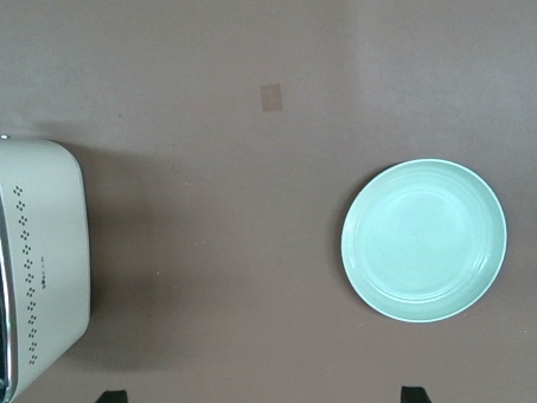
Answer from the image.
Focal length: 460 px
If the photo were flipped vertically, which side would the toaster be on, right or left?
left
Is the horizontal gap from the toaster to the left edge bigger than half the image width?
no
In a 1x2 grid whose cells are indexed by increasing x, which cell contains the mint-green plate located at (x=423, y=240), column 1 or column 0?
column 1
